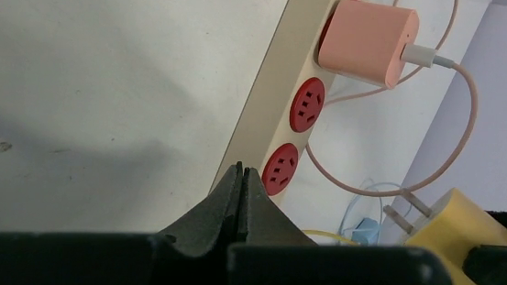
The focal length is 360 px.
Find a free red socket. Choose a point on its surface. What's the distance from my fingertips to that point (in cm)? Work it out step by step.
Where the fingertips would meet: pixel (244, 174), depth ≈ 14.9 cm
Free red socket: pixel (310, 96), depth ≈ 22.4 cm
Forward = object depth − fingertip depth = 22.4 − 14.9 = 7.5 cm
Right of the fingertips ≈ 3.8 cm
Down from the fingertips ≈ -3.9 cm
Straight-line distance = √(forward² + right² + down²) = √(7.5² + 3.8² + (-3.9)²) = 9.3 cm
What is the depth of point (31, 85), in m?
0.13
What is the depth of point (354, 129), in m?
0.40
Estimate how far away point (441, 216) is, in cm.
14.4
